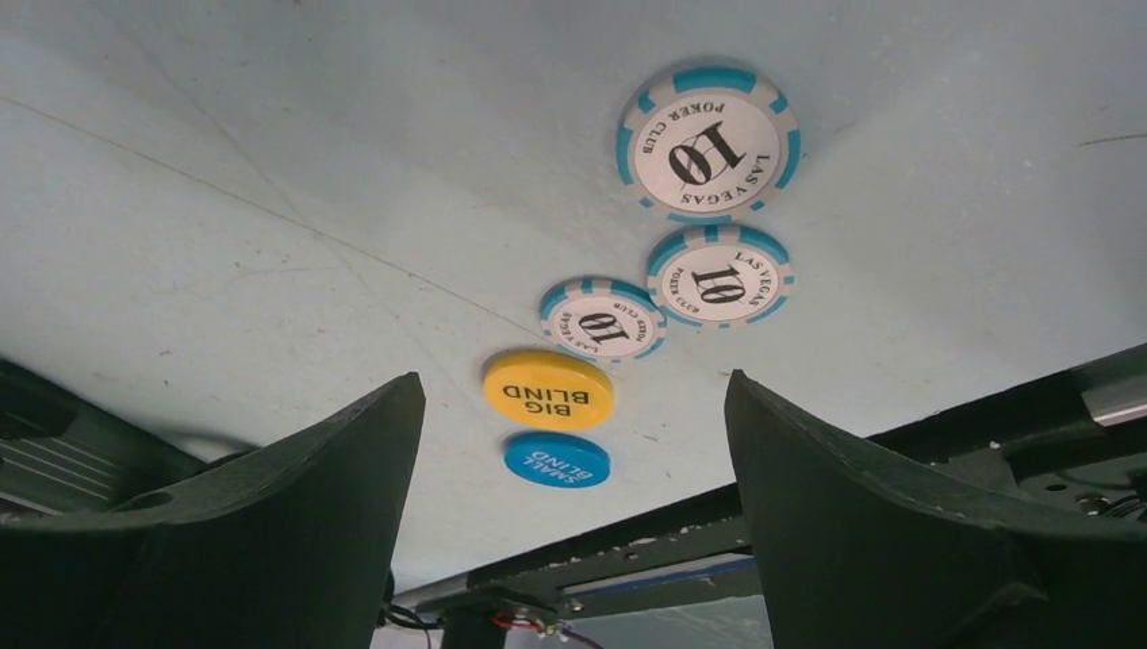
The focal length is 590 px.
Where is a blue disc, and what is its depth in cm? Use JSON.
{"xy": [559, 460], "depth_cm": 26.6}
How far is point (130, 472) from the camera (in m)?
0.300
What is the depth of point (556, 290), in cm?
17.8
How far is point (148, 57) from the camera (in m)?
0.130
